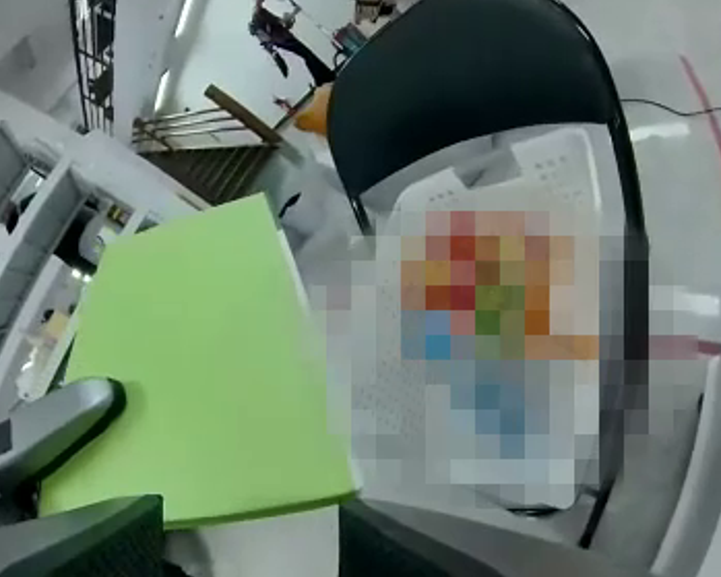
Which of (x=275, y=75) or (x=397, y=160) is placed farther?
(x=275, y=75)

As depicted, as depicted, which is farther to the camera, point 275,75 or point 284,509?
point 275,75

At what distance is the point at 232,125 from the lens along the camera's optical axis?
433.9cm

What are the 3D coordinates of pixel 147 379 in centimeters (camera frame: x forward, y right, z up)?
(13.1, -10.8, -4.6)

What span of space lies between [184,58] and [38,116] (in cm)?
436.3

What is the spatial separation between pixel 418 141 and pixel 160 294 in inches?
17.20

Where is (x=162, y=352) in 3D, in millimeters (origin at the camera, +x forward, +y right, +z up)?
(142, -105, -33)

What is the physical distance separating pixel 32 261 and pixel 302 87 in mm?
4564

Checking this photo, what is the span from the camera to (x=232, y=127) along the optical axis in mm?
4361

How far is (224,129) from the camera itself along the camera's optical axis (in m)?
4.43

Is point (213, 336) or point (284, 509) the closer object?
point (284, 509)

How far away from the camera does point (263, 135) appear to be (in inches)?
163.36

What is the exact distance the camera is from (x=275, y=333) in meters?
0.16

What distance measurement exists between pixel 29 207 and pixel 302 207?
5.475 feet

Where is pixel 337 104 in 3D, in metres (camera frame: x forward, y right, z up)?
(0.516, -0.022, 0.311)

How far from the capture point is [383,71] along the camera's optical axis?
441 mm

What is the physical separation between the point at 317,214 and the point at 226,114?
327.4cm

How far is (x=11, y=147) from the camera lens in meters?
0.92

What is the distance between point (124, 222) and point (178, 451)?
5.457 ft

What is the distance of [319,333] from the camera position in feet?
0.52

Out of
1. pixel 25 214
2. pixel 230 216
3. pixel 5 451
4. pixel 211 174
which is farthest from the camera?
pixel 211 174

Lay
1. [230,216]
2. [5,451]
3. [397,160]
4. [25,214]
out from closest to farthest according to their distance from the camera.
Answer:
[5,451]
[230,216]
[397,160]
[25,214]

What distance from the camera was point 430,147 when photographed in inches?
18.73
